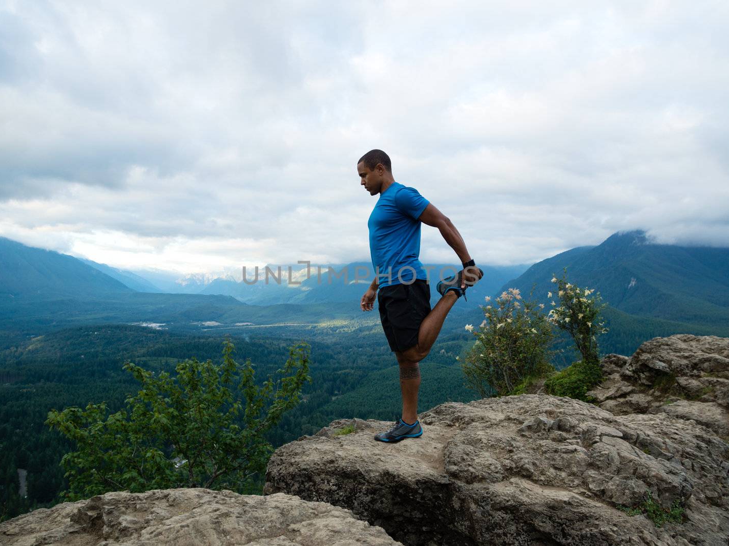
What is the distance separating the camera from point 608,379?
9.12 metres

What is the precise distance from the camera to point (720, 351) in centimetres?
732

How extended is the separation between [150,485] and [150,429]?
51.6 inches

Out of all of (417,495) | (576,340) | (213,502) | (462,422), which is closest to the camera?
(213,502)

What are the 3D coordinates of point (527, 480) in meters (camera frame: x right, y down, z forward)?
(1.69, 2.16, 3.93)

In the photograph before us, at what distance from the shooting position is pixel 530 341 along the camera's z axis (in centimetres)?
1511

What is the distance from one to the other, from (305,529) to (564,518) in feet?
7.48

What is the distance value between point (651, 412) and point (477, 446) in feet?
14.0

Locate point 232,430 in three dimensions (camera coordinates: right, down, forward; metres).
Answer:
(-3.46, 4.12, 9.78)

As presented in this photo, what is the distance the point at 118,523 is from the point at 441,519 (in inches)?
120

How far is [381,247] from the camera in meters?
4.76

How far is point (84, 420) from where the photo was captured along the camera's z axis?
922 centimetres

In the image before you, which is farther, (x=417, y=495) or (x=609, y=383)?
(x=609, y=383)

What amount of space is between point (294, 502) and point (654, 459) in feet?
12.5

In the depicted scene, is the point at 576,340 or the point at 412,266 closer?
the point at 412,266

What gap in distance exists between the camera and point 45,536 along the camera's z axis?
2.98 metres

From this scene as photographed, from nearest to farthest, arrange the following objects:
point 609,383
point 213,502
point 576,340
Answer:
point 213,502 → point 609,383 → point 576,340

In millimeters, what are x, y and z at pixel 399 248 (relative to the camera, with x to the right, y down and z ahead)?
(434, -294, 4644)

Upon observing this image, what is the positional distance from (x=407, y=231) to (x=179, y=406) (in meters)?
8.96

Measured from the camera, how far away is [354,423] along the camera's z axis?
6766 mm

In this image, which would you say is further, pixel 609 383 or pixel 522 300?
pixel 522 300

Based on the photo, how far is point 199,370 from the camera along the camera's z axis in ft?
32.5

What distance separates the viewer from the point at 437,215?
4.50m
